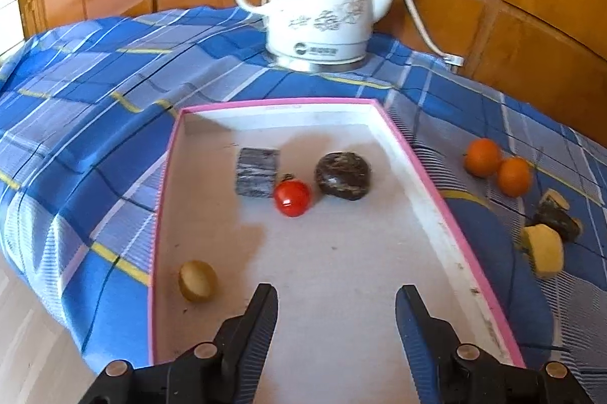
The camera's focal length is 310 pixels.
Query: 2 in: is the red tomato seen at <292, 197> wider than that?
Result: No
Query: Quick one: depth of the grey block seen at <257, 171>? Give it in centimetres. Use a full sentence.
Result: The grey block seen at <257, 171> sits 20.2 cm from the camera.
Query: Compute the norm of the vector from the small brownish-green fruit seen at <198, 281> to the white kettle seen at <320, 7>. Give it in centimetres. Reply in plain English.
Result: Straight-line distance, the small brownish-green fruit seen at <198, 281> to the white kettle seen at <320, 7>: 34.0 cm.
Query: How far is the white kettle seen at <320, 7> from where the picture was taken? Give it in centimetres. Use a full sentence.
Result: The range from the camera to the white kettle seen at <320, 7> is 32.3 cm.
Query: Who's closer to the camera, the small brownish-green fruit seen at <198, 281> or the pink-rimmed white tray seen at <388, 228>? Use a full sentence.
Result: The small brownish-green fruit seen at <198, 281> and the pink-rimmed white tray seen at <388, 228> differ in depth, and the closer of them is the small brownish-green fruit.
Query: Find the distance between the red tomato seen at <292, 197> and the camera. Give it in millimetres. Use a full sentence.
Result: In camera coordinates, the red tomato seen at <292, 197> has a depth of 206 mm.
